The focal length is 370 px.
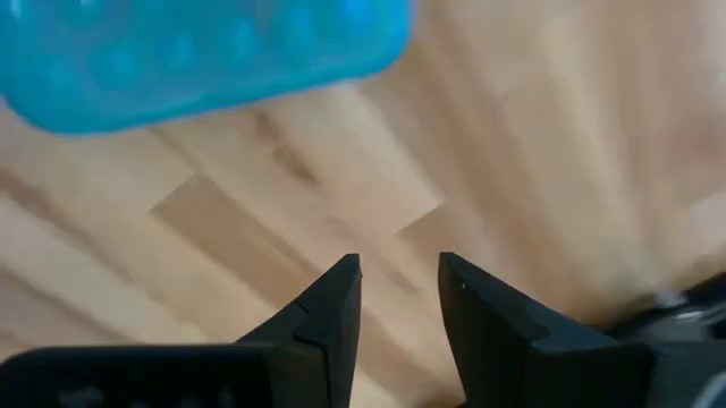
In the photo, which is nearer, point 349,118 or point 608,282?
point 349,118

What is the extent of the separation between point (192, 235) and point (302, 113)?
0.316 feet

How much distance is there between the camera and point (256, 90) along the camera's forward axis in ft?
0.564

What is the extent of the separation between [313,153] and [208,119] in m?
0.054

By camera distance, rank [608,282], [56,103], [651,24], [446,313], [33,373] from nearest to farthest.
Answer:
[33,373] → [446,313] → [56,103] → [651,24] → [608,282]

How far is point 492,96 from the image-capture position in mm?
194

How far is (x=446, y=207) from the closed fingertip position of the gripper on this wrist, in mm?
122

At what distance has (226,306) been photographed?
0.788 feet

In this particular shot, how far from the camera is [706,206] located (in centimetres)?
25.1

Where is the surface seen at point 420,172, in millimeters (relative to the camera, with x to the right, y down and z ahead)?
(29, -19, 210)

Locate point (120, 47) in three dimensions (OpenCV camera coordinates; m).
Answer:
(-0.106, -0.068, 0.155)

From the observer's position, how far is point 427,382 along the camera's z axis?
1.015 feet

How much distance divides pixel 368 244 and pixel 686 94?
203mm

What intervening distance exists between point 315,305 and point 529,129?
0.179 metres

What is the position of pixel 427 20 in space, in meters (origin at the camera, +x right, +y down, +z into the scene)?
(0.027, -0.087, 0.172)

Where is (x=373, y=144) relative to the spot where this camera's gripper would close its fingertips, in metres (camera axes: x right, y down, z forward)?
(-0.009, -0.052, 0.089)

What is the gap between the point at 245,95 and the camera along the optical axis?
173 mm

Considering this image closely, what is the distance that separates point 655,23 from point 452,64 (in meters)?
0.107

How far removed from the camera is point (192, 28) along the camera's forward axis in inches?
6.11

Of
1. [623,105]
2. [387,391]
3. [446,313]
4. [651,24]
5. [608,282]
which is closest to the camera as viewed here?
[446,313]

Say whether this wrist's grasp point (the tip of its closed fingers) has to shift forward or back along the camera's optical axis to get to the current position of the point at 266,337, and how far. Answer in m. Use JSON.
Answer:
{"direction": "back", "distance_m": 0.050}

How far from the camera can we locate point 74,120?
166 millimetres

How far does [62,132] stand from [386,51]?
0.155 m

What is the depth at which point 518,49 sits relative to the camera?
184 millimetres

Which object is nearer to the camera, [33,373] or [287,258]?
[33,373]

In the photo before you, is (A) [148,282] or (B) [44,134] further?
(A) [148,282]

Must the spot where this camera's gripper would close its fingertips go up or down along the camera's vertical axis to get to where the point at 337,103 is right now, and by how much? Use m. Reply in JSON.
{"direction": "up", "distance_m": 0.070}
